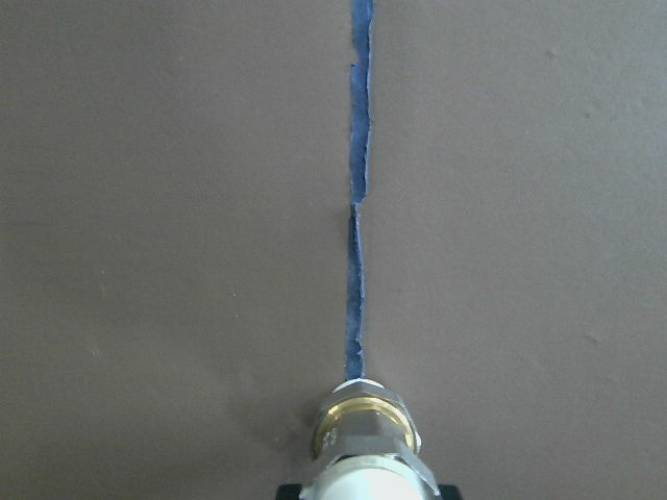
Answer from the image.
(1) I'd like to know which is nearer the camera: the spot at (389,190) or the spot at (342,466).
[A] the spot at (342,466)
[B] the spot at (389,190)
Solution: [A]
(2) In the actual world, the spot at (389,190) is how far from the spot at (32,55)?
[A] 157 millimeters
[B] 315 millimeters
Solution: [A]
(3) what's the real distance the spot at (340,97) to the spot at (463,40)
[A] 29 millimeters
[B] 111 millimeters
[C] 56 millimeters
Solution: [C]
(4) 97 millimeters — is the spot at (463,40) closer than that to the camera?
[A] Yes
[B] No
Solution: [B]
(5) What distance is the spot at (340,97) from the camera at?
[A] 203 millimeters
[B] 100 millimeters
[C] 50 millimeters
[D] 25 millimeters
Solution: [A]
